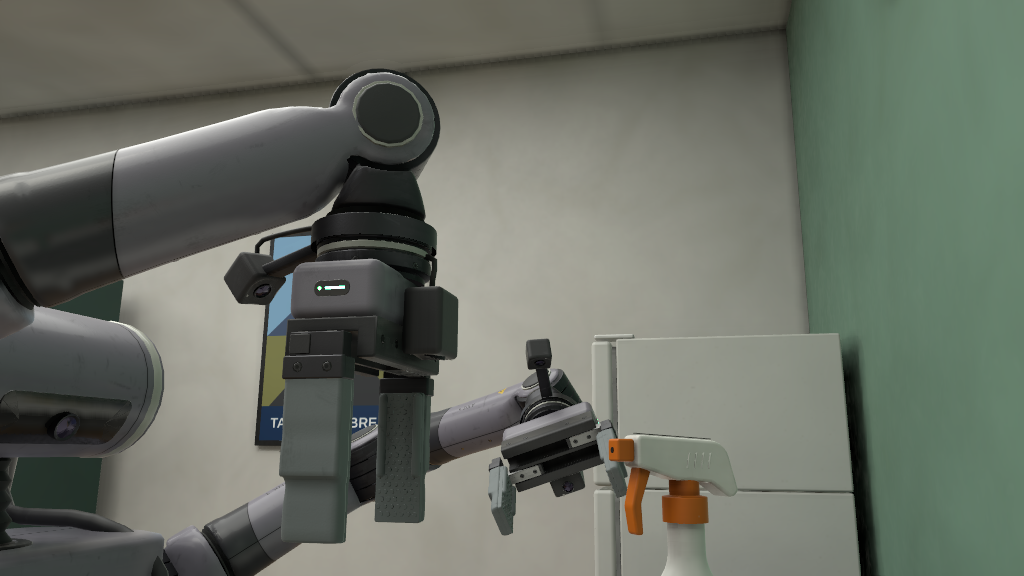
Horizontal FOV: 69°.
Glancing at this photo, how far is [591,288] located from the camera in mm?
2685

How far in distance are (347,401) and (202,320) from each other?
2.93m

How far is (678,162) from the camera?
2.71 metres

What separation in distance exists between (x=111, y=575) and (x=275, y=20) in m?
2.42

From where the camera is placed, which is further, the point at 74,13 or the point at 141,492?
the point at 141,492

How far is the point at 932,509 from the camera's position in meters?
1.28

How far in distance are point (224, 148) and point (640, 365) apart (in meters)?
1.60

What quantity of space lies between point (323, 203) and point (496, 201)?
8.019 feet

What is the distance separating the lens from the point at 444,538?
2.62 meters

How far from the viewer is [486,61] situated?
2969mm

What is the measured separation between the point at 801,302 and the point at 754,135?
623 mm

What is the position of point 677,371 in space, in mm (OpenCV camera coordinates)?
(412, 208, 1857)

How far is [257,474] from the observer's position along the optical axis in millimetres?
2833

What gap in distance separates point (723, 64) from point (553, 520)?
1.75 m

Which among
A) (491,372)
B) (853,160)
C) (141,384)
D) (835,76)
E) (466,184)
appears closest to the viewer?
(141,384)

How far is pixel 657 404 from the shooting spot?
1.85 m

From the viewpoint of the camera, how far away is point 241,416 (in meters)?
2.90

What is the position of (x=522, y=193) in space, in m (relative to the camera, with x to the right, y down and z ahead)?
(0.040, -0.358, 2.824)

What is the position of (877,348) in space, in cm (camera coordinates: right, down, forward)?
(78.6, 13.0, 160.5)

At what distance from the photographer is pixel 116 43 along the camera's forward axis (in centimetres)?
285.6

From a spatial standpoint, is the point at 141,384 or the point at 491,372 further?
the point at 491,372

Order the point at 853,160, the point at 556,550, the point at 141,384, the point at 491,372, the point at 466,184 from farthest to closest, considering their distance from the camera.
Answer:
the point at 466,184
the point at 491,372
the point at 556,550
the point at 853,160
the point at 141,384

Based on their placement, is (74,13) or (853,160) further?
(74,13)
